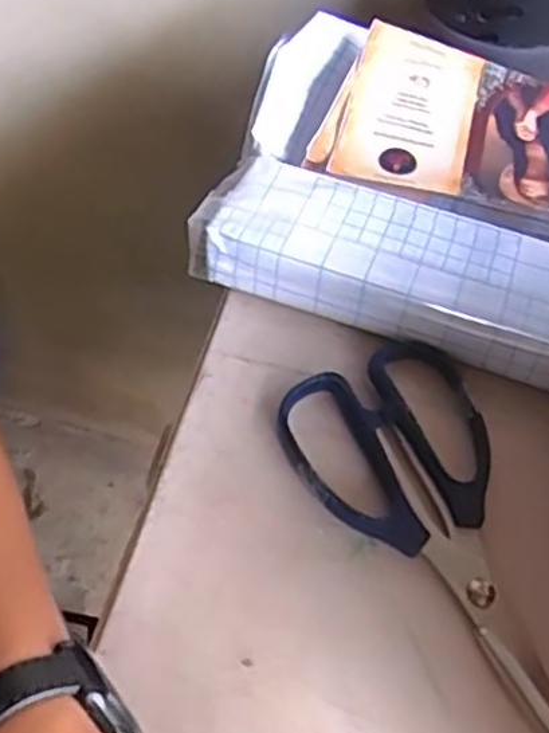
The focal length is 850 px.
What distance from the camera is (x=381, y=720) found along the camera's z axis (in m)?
0.312

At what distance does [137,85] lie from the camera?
2.207ft

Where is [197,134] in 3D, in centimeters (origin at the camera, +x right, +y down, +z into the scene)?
(-6.4, -19.3, 68.8)

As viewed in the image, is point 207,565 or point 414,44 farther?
point 414,44

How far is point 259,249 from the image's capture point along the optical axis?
37.7cm

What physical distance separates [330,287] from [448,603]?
13.9cm

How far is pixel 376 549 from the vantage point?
0.342 meters

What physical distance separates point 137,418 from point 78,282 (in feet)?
1.055

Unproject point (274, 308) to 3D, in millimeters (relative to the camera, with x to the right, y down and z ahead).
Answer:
(0, -29, 404)

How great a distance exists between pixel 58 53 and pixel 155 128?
98 mm

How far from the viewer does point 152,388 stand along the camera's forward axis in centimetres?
111.0

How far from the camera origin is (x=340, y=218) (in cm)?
39.3

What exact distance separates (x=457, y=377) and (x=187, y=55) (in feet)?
1.251

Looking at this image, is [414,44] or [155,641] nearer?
[155,641]

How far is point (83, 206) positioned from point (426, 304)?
1.654 ft

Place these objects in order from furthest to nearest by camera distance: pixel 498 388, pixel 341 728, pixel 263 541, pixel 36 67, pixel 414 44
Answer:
pixel 36 67 → pixel 414 44 → pixel 498 388 → pixel 263 541 → pixel 341 728

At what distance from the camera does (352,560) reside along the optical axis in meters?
0.340

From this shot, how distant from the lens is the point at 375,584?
33.5 cm

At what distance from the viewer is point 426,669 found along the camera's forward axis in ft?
1.054

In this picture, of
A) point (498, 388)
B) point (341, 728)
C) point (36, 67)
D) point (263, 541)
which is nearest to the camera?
point (341, 728)

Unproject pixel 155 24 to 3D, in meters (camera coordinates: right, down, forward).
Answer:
(-0.092, -0.261, 0.623)

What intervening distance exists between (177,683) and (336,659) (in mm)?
57

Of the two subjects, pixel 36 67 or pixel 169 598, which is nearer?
pixel 169 598
